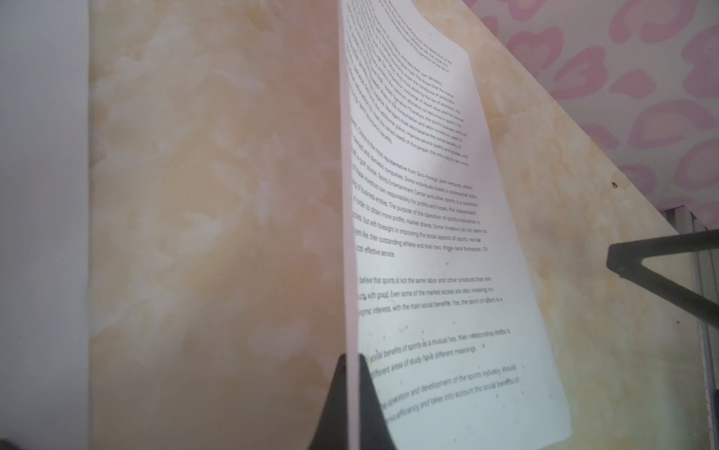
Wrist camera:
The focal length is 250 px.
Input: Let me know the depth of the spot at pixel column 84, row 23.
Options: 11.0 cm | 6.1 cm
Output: 11.0 cm
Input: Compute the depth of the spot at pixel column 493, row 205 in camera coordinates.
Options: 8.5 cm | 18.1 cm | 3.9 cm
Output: 18.1 cm
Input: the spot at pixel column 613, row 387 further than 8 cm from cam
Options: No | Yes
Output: Yes
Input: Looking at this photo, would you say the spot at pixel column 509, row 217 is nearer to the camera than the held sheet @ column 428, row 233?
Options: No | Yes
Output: No
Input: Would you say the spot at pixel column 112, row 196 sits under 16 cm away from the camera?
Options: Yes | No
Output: Yes
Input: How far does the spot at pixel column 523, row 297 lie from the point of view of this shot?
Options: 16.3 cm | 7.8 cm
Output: 16.3 cm
